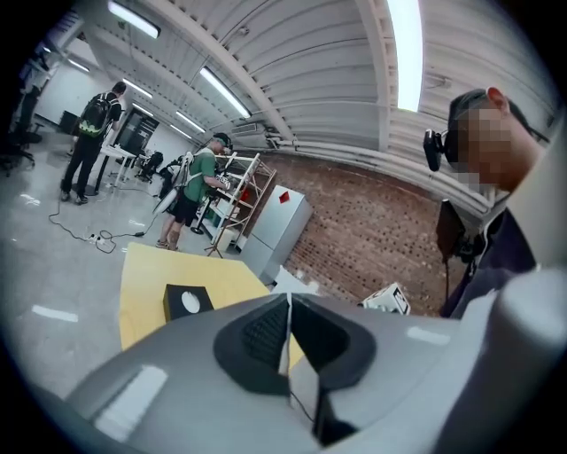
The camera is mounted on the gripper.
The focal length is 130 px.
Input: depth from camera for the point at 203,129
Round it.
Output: around 360 centimeters
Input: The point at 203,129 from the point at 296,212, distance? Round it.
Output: around 475 centimeters
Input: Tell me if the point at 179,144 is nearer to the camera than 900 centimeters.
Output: yes
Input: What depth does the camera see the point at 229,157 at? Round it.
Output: around 297 centimeters
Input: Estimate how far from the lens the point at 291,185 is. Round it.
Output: around 262 centimeters
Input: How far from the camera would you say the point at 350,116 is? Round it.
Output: around 153 centimeters
